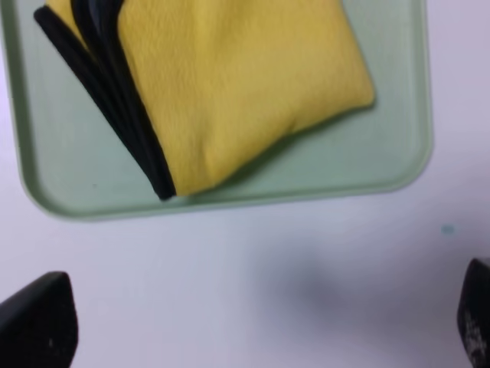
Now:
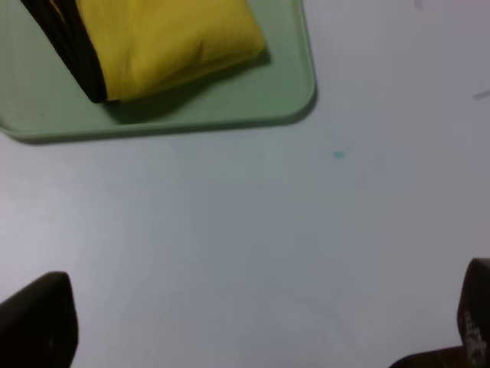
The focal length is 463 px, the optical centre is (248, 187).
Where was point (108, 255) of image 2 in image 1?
[180, 348]
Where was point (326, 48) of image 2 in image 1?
[452, 81]
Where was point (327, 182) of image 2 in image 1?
[432, 261]
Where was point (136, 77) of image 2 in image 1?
[212, 175]
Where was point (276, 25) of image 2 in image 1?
[387, 49]
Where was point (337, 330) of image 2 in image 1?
out of view
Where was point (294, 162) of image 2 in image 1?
[394, 237]
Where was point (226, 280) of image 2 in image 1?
out of view
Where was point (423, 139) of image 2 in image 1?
out of view
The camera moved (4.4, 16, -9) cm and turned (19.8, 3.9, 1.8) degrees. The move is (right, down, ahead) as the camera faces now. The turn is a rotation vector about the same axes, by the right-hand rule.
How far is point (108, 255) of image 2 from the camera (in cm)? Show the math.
In image 1: (180, 348)
Lens distortion: small
Without the rotation = (180, 348) rotated by (-19.8, -3.9, -1.8) degrees = (138, 569)
Shift in y = 569 − 255 = 314 px
Pixels from centre = 569 − 187 = 382 px
Depth = (focal length × move down − pixels from centre × move ahead) ÷ shift = (463 × 16 − 382 × (-9)) ÷ 314 = (7408 − (-3438)) ÷ 314 = 10846 ÷ 314 = 34.5 cm
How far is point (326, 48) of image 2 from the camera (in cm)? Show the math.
In image 1: (452, 81)
Lens distortion: small
Without the rotation = (452, 81) rotated by (-19.8, -3.9, -1.8) degrees = (411, 238)
Shift in y = 238 − 48 = 190 px
Pixels from centre = 238 − 187 = 51 px
Depth = (focal length × move down − pixels from centre × move ahead) ÷ shift = (463 × 16 − 51 × (-9)) ÷ 190 = (7408 − (-459)) ÷ 190 = 7867 ÷ 190 = 41.4 cm
